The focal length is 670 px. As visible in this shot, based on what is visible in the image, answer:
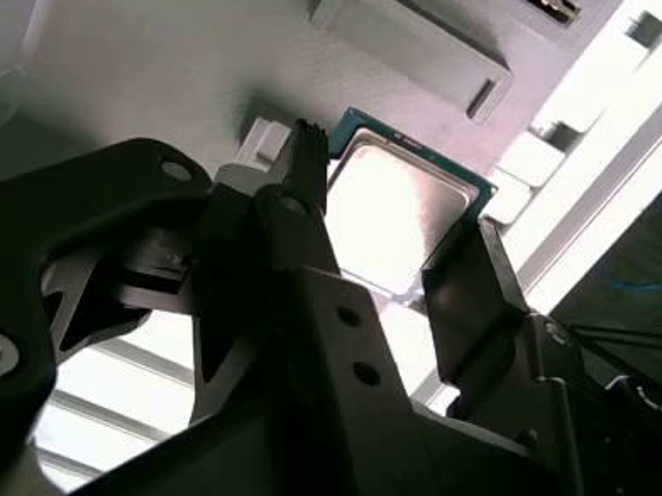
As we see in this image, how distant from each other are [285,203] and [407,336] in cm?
15.8

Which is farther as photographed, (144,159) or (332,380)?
(144,159)

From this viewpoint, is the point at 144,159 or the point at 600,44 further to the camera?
the point at 600,44

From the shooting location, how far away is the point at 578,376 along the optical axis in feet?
0.371

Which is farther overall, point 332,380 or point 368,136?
point 368,136

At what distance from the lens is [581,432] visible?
0.093m

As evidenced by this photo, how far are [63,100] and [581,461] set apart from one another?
18.5 centimetres

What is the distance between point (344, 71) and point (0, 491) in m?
0.160

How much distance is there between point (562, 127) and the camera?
219mm

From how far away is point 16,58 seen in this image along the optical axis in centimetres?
19.9

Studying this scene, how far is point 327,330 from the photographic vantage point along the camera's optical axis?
0.088m

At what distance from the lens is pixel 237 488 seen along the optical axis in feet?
0.229

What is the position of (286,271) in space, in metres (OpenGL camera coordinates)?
(-0.006, -0.003, -0.099)

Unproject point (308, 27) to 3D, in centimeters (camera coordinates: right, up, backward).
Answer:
(-0.6, 6.4, -19.6)

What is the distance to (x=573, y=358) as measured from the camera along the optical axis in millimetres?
118

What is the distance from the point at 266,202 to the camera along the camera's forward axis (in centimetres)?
11.8

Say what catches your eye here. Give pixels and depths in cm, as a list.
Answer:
- cpu (390, 193): 15.0 cm

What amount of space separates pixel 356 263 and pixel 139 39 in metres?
0.100
